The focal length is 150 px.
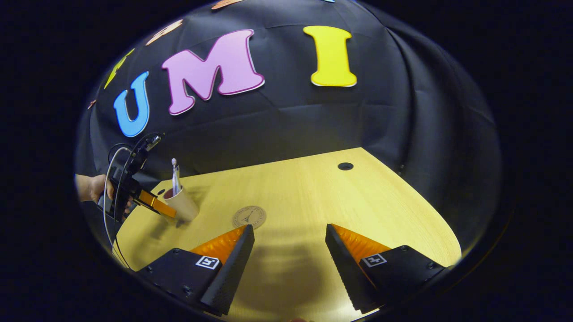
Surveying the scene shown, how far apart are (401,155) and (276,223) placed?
58.5 centimetres

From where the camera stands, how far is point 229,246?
3.84 inches

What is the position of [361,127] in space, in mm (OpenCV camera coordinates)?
(292, -166, 491)

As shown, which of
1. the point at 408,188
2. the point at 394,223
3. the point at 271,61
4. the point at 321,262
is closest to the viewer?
the point at 321,262

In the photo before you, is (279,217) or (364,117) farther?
(364,117)

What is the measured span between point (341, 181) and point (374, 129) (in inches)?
12.05

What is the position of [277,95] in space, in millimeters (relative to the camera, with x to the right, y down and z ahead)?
(-30, -253, 412)

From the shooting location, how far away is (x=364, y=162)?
459 mm

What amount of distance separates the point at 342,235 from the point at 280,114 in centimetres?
44.1

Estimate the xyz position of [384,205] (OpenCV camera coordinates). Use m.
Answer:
(0.225, 0.105, 0.266)

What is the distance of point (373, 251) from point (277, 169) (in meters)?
0.47

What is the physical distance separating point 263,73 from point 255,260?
54.6cm

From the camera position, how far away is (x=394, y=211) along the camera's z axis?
0.782 ft

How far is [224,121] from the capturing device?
447mm

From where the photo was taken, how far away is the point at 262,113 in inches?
17.66

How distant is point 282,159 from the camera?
0.58 m

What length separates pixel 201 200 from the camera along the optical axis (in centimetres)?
40.9

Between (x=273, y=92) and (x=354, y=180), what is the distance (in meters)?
0.39

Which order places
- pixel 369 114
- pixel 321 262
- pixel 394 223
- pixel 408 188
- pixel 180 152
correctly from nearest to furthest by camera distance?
pixel 321 262 → pixel 394 223 → pixel 408 188 → pixel 369 114 → pixel 180 152

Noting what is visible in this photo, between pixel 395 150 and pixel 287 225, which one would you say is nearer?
pixel 287 225

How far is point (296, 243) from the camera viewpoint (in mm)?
233

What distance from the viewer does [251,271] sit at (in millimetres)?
181
